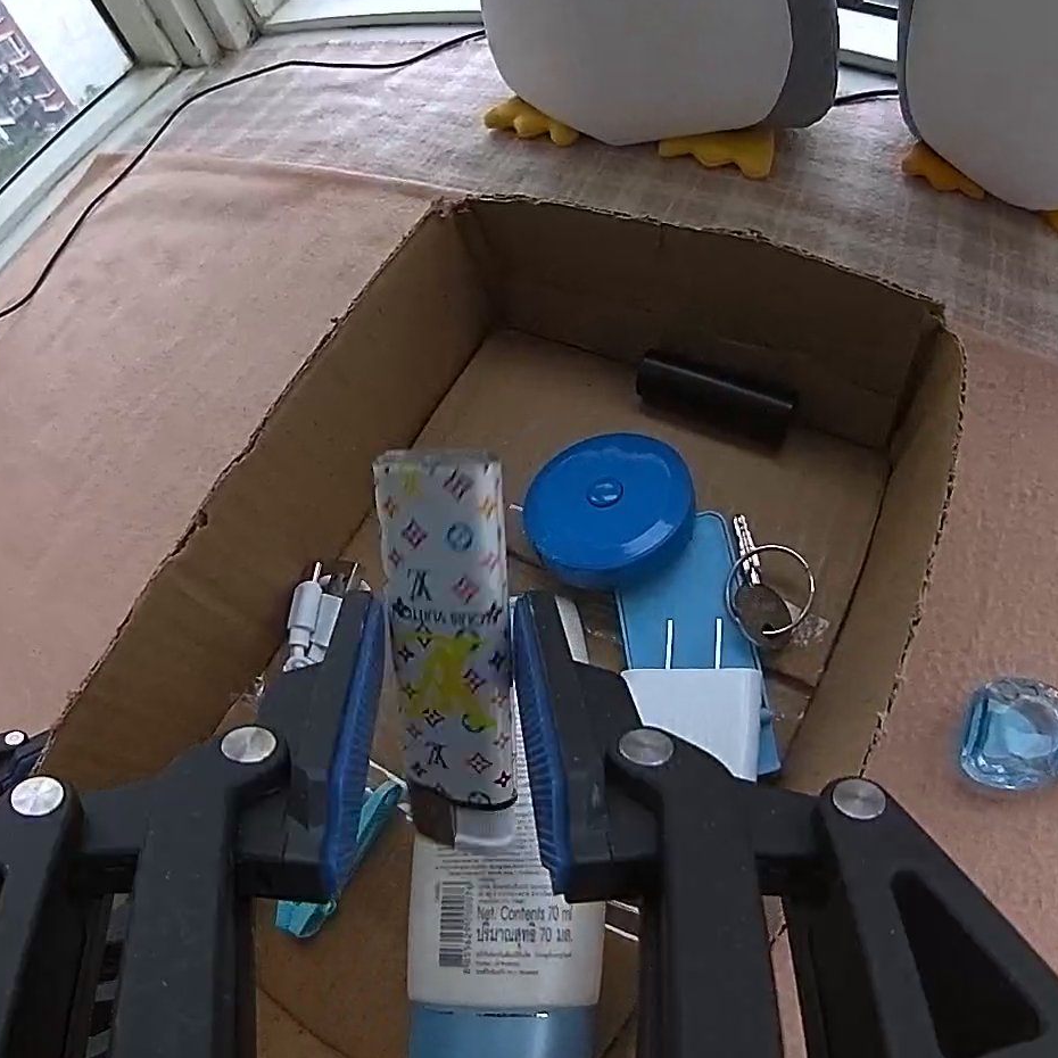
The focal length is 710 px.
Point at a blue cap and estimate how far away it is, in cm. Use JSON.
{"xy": [610, 505], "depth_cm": 19.3}
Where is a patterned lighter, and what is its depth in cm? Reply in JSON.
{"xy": [439, 505], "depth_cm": 11.3}
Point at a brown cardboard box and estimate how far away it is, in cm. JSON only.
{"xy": [502, 331], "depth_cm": 26.5}
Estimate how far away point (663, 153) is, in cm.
30.4
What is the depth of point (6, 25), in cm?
43.7
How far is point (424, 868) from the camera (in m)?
0.15
